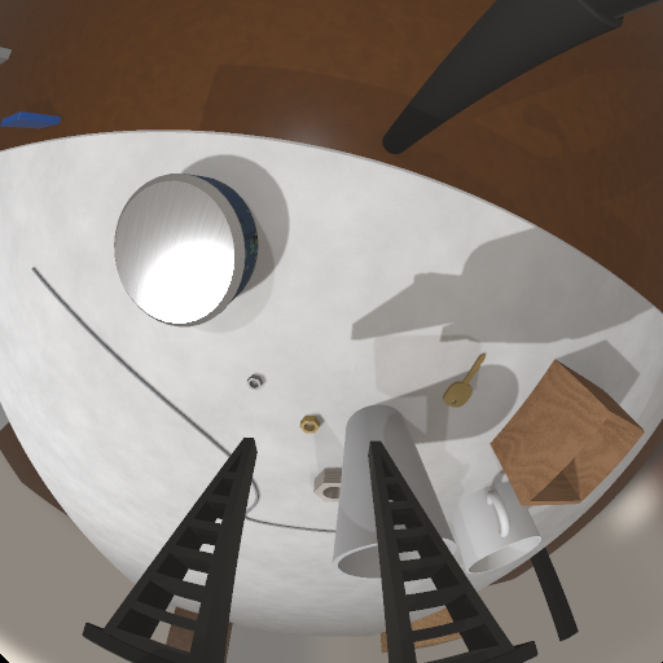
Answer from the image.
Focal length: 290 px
> Which is more close to camera, the cup at x=360, y=496 or the point at x=464, y=434? Tell me briefly.
Closer: the cup at x=360, y=496
> Which is more close to camera, the can at x=185, y=247 or the nut at x=307, y=426? Tell me briefly.
Closer: the can
> Which is more close to camera, the point at x=175, y=486 or the key at x=462, y=387? Tell me briefly.
Closer: the key at x=462, y=387
> Which is more close to camera, the bin at x=561, y=435 or the point at x=113, y=158? Tell me briefly.
Closer: the point at x=113, y=158
> What depth does the camera see the point at x=370, y=413 at? Tell me briefly.
Approximately 20.3 centimetres.
> hey which is further back, the point at x=216, y=373 or the point at x=136, y=71
Tell me briefly.
Farther: the point at x=136, y=71
> How far into the scene is the point at x=459, y=171, counting from the camera? Tell me briefly.
I'd estimate 90.2 centimetres.
